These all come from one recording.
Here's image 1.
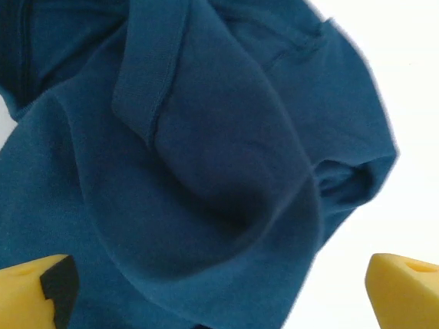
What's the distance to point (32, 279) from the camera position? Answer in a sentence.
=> Seen from the camera, point (32, 279) lies at a depth of 75 millimetres.
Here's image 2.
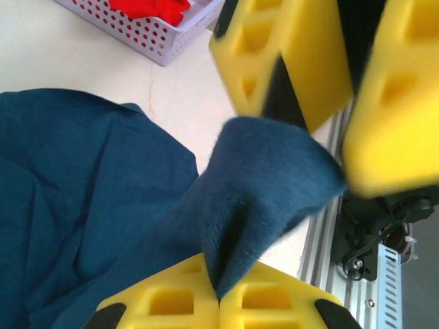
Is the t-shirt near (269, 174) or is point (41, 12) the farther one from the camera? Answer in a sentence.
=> Comparing the t-shirt near (269, 174) with point (41, 12), the object at greater depth is point (41, 12).
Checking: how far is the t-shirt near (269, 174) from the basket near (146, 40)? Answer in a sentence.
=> The Euclidean distance from the t-shirt near (269, 174) to the basket near (146, 40) measures 479 millimetres.
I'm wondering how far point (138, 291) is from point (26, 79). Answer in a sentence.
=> Taking depth into account, point (26, 79) and point (138, 291) are 431 millimetres apart.
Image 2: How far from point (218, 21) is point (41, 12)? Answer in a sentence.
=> Measured point to point, point (41, 12) and point (218, 21) are 517 millimetres apart.
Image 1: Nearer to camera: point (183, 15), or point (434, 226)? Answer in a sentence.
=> In the comparison between point (183, 15) and point (434, 226), the closer to the camera is point (183, 15).
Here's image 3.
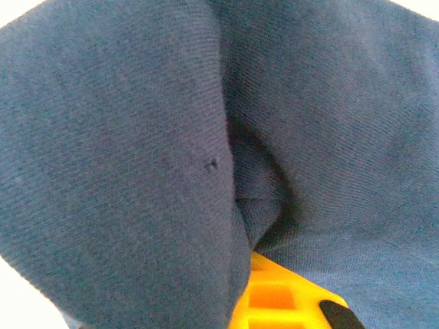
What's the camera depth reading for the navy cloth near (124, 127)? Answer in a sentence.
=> The navy cloth near (124, 127) has a depth from the camera of 56 millimetres.
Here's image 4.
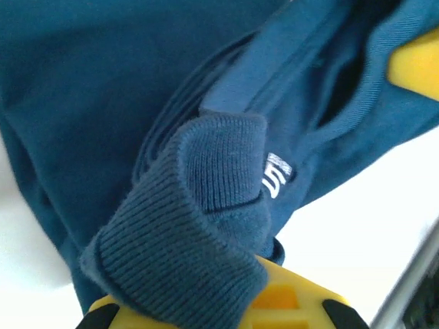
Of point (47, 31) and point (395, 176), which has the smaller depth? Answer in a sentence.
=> Of point (47, 31) and point (395, 176), the lower depth value goes to point (47, 31).
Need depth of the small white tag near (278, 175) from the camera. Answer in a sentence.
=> Relative to the camera, the small white tag near (278, 175) sits at a depth of 131 millimetres.
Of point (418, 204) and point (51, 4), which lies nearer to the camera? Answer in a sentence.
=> Comparing how far point (418, 204) and point (51, 4) are from the camera, the nearer is point (51, 4).
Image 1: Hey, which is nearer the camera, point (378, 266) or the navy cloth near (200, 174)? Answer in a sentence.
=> Between point (378, 266) and the navy cloth near (200, 174), the lens is nearest to point (378, 266).
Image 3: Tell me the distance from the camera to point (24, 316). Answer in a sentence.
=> The picture puts point (24, 316) at a depth of 201 millimetres.
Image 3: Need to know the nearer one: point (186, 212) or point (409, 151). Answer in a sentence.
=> Checking point (186, 212) against point (409, 151), the one with less depth is point (186, 212).
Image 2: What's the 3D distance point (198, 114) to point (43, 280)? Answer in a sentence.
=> The 3D distance between point (198, 114) and point (43, 280) comes to 303 millimetres.
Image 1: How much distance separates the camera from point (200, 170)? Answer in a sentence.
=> From where the picture was taken, point (200, 170) is about 123 millimetres away.
